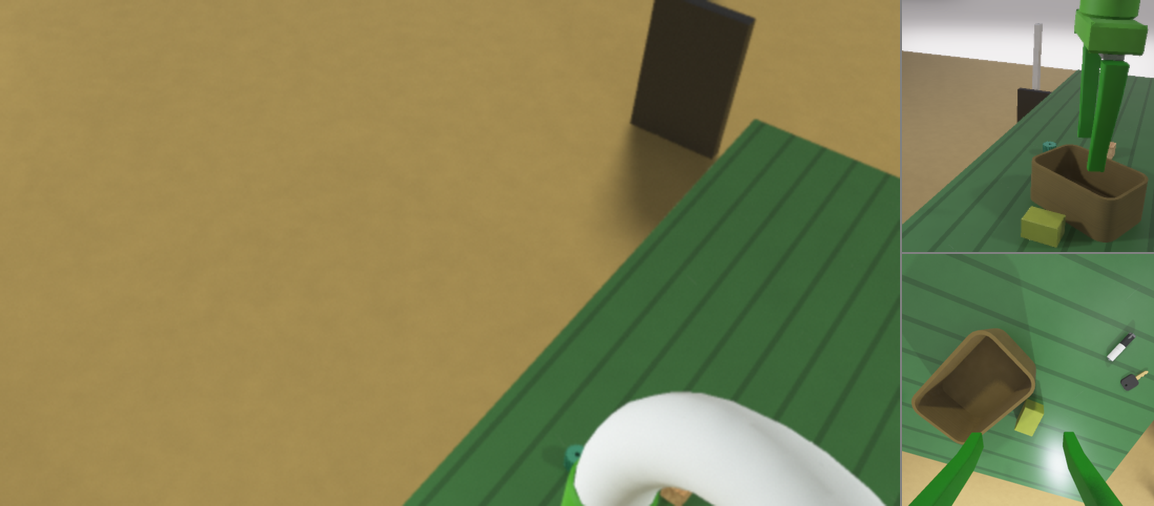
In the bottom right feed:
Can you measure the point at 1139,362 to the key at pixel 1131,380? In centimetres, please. 3.0 cm.
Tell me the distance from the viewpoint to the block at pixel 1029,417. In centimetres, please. 24.0 cm.
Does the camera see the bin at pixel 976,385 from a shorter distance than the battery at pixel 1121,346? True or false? False.
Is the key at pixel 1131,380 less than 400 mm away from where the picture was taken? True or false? True.
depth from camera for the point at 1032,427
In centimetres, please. 24.6 cm.
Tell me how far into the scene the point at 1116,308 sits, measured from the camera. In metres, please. 0.203 m.
